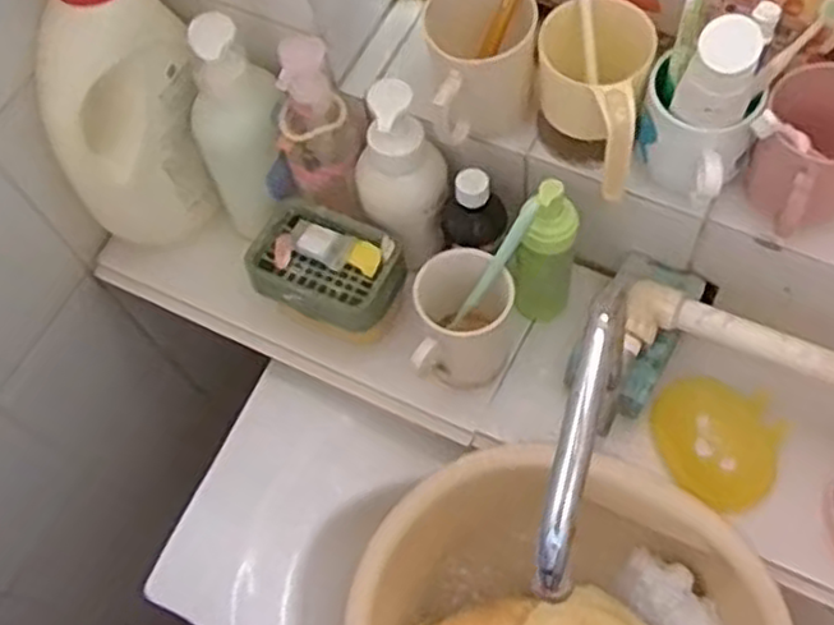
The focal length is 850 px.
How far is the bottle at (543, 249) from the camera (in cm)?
68.6
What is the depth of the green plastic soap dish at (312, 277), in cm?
71.8
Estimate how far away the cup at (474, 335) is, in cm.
69.6
